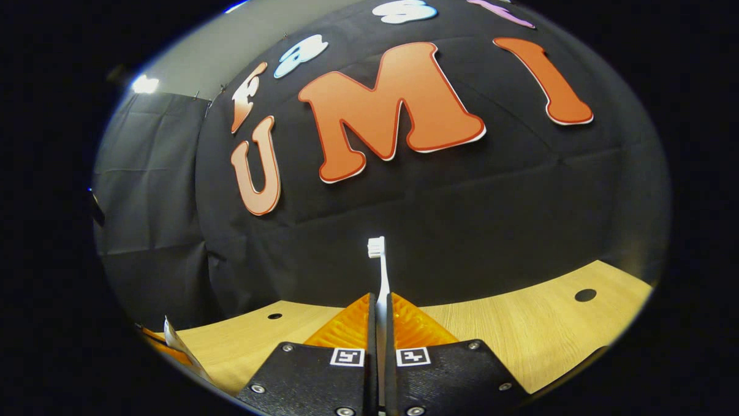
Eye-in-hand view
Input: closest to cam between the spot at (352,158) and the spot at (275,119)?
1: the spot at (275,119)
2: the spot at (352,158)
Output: 2: the spot at (352,158)
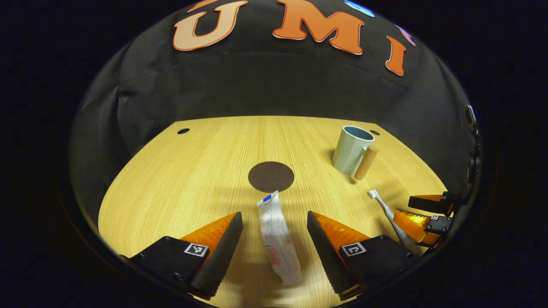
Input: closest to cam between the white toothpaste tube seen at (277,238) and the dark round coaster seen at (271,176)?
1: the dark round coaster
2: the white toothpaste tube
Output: 2: the white toothpaste tube
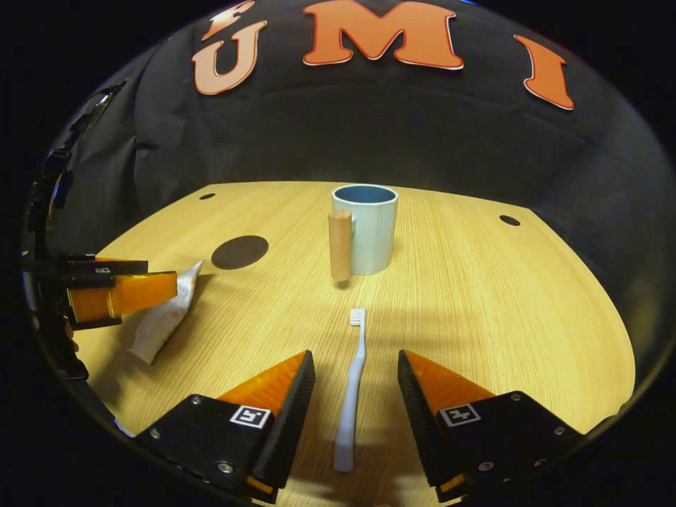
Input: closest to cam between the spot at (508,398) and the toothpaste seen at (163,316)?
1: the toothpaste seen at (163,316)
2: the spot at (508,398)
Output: 2: the spot at (508,398)
